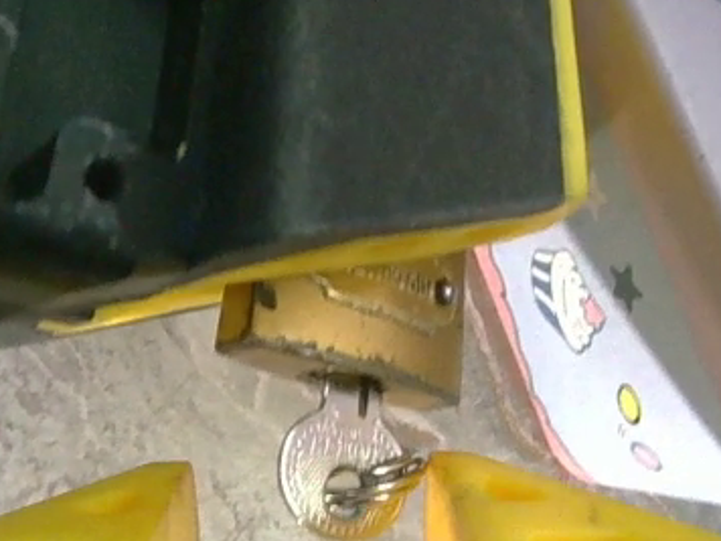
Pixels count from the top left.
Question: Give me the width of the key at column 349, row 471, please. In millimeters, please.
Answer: about 15 mm

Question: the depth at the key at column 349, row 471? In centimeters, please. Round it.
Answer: about 9 cm

